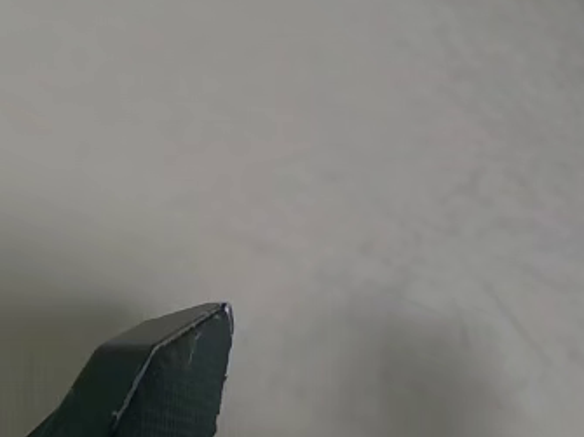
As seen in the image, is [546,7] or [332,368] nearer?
[332,368]

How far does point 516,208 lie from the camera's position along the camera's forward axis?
172mm

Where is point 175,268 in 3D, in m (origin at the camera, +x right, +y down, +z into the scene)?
(-0.022, 0.010, 0.139)

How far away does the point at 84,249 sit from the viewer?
0.14 m

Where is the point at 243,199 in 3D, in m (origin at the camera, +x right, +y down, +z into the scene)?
(-0.010, -0.004, 0.155)

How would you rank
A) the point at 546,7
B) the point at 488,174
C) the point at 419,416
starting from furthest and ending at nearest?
1. the point at 546,7
2. the point at 488,174
3. the point at 419,416

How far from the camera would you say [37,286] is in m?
0.13

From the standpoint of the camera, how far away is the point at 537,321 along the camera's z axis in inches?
5.85

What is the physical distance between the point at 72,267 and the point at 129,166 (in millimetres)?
29

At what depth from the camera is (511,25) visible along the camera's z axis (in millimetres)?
229

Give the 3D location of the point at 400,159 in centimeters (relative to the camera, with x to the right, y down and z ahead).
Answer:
(2.8, -1.5, 17.5)

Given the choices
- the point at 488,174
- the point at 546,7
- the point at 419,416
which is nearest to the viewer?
the point at 419,416

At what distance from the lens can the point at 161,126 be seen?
6.46 inches

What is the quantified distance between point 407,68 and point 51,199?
10.6cm

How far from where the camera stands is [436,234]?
0.16 meters

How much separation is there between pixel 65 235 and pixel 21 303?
1.7cm

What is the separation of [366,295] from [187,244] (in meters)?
0.04

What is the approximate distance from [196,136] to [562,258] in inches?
3.64

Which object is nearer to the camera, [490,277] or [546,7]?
[490,277]

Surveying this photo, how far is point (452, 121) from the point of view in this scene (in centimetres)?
18.9

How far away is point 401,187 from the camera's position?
0.552 ft

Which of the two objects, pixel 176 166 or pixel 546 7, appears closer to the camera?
pixel 176 166

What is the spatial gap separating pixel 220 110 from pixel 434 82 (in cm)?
6.5
